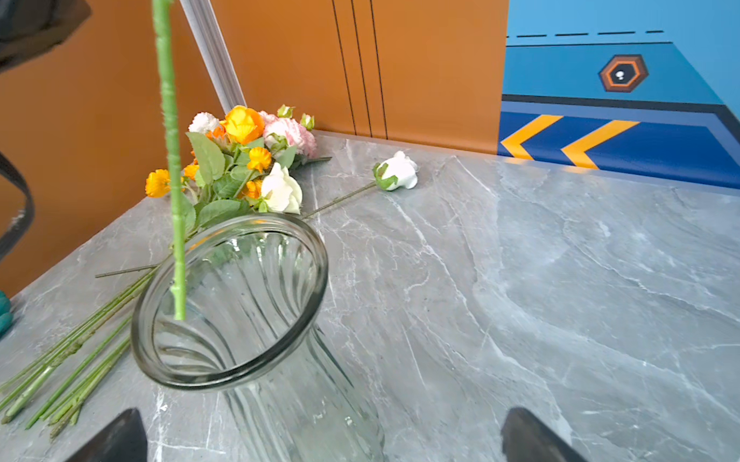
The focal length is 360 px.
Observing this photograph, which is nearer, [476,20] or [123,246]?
[476,20]

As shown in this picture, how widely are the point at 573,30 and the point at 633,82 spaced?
9.3 cm

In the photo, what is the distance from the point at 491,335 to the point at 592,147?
334mm

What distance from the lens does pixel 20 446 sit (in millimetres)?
347

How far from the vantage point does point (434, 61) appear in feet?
1.92

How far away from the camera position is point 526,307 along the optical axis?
0.40 metres

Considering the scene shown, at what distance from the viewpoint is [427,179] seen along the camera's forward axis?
58.0 centimetres

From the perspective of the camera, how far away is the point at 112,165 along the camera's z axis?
660mm

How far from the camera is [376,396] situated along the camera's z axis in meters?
0.35

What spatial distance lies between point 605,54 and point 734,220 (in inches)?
8.74

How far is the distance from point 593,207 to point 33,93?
0.85m

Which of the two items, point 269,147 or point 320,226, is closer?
point 320,226

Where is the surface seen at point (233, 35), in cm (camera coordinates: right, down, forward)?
(-30.2, -40.0, 75.3)

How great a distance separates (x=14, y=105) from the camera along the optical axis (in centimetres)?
51.3

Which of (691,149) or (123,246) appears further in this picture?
(123,246)

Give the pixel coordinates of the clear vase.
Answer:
[311, 438]

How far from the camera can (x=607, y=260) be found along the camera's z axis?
0.43m

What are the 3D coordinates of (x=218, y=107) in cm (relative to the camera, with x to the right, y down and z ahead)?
(-37.5, -28.3, 84.4)
